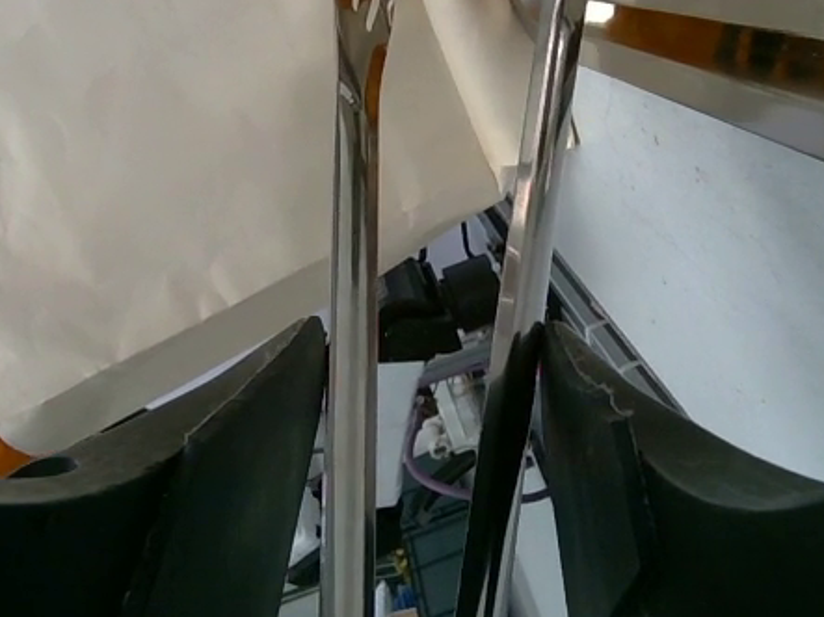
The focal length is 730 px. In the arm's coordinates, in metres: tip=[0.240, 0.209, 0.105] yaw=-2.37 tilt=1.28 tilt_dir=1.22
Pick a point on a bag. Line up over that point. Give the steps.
Bag: at (103, 64)
Where the gripper would land: (430, 333)
Gap right in the picture ≈ -0.162 m
Gap up in the picture ≈ -0.113 m (measured parallel to the ground, though from here the point appears above the landing spot)
Picture right, in the arm's axes = (cos(yaw), sin(yaw)) = (cos(-2.37), sin(-2.37)) = (-0.717, -0.697)
Picture up, in the arm's axes = (-sin(yaw), cos(yaw)) = (0.697, -0.717)
Move = gap right × picture right + gap up × picture up = -0.162 × (-0.717, -0.697) + (-0.113) × (0.697, -0.717) = (0.037, 0.194) m
Goal = tip + move = (0.240, 0.209) + (0.037, 0.194) = (0.277, 0.403) m
Distance to move = √(0.037² + 0.194²) = 0.197 m
Already lined up (within 0.02 m)? 0.197 ≥ 0.02, so no
